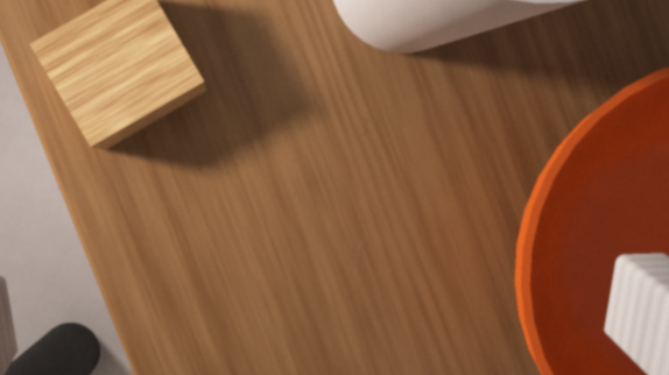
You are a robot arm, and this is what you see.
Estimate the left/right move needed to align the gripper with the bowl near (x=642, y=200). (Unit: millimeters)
right by 144
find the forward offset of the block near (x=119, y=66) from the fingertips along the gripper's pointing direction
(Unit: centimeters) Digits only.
12
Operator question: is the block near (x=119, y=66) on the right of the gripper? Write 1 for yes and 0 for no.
0
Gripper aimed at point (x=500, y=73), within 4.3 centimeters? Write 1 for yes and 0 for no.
0
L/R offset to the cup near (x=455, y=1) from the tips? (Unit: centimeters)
right by 4
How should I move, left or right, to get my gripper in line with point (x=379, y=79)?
right
